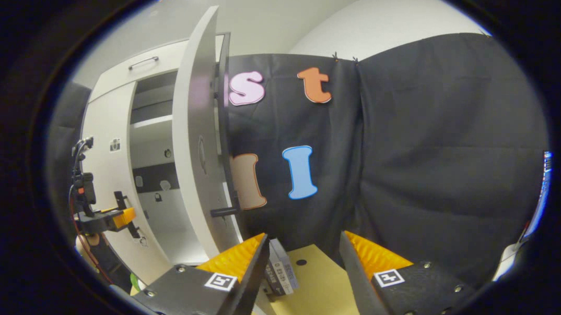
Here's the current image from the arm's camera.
Input: The spot at pixel column 381, row 146 is how far from the wooden floor @ column 316, row 292?
(a) 855.2 cm
(b) 112.8 cm
(c) 435.3 cm
(d) 221.6 cm
Output: (b) 112.8 cm
Input: I'm wondering how far the spot at pixel column 297, row 134 is from the spot at pixel column 259, row 126.
(a) 88.8 cm
(b) 25.1 cm
(c) 13.3 cm
(d) 47.2 cm
Output: (b) 25.1 cm
Input: Can you tell how far the wooden floor @ column 316, row 292 is from the camera?
(a) 58.6 cm
(b) 116.8 cm
(c) 232.7 cm
Output: (a) 58.6 cm
Input: Can you tell me which is farther away, the spot at pixel column 297, row 134 or the spot at pixel column 419, row 113?
(a) the spot at pixel column 419, row 113
(b) the spot at pixel column 297, row 134
Output: (b) the spot at pixel column 297, row 134
Input: Could you check if the spot at pixel column 381, row 146 is closer to the camera than 130 cm?
(a) No
(b) Yes
Output: (b) Yes
Input: I want to know how far the spot at pixel column 392, row 190 is from the camera.
(a) 93.5 cm
(b) 57.9 cm
(c) 35.9 cm
Output: (a) 93.5 cm
Input: How much distance lies between the spot at pixel column 419, row 113 and the spot at pixel column 392, row 190, point to point?
(a) 156.3 cm
(b) 60.0 cm
(c) 37.2 cm
(d) 96.8 cm
Output: (b) 60.0 cm
